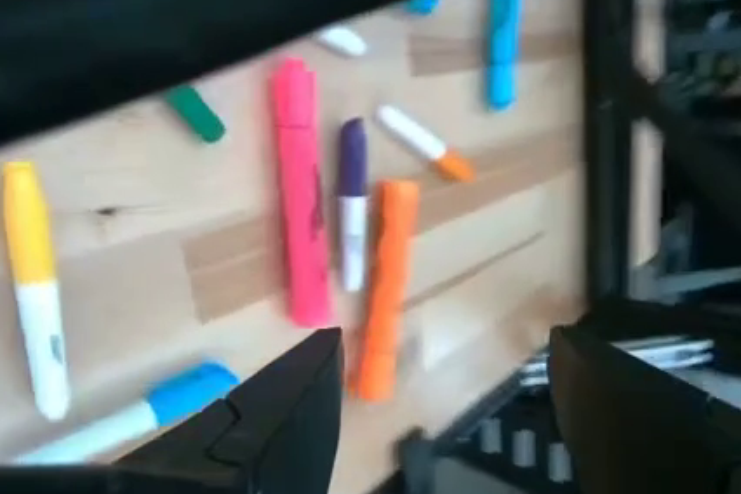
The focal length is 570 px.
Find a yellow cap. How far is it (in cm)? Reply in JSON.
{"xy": [23, 199], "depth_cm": 17.8}
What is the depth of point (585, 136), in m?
0.484
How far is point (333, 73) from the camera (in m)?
0.273
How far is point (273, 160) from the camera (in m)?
0.255
